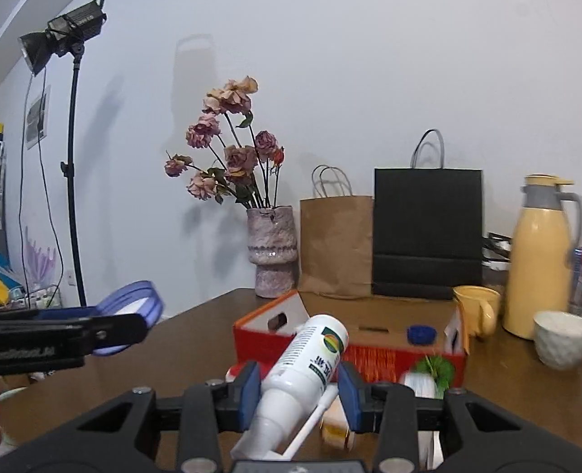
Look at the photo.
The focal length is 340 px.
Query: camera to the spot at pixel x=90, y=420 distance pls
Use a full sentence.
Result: The depth of the spot at pixel x=90, y=420 is 6.4 cm.
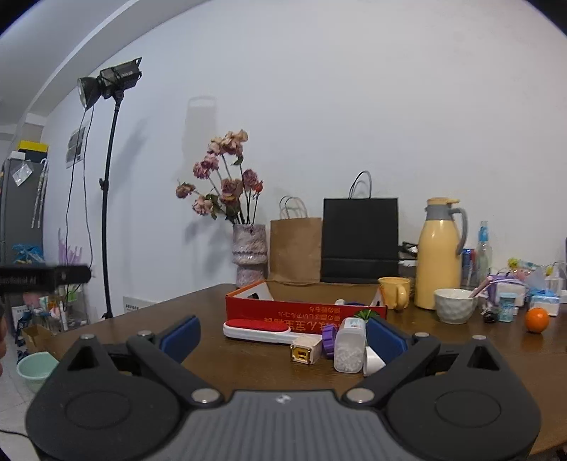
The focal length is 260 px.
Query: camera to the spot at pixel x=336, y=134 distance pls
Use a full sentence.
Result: The depth of the spot at pixel x=336, y=134 is 92.1 cm.
